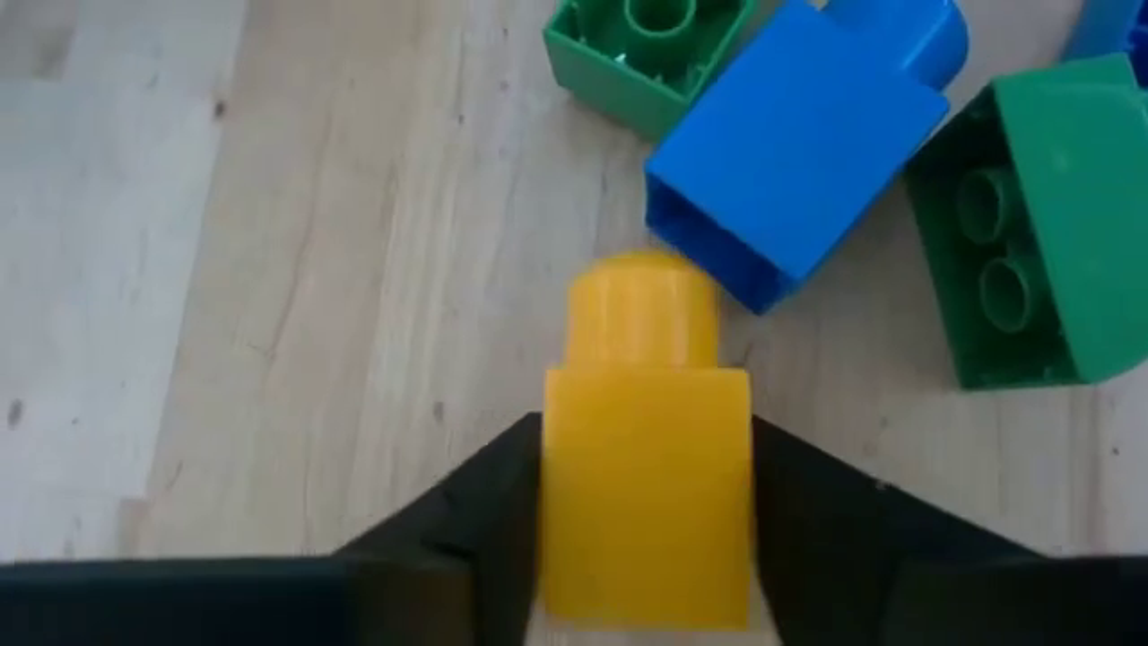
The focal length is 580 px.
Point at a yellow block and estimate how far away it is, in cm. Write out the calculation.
Pixel: (648, 471)
Edge pixels: (542, 438), (750, 441)
Size in the image = √((750 − 542)² + (441 − 438)²) = 208 px
True size ≈ 3.3 cm
Distance from the camera = focal length × true size ÷ size in the image = 580 × 3.3 ÷ 208 = 9.2 cm
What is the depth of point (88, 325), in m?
0.139
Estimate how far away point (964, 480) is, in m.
0.114
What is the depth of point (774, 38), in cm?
9.8
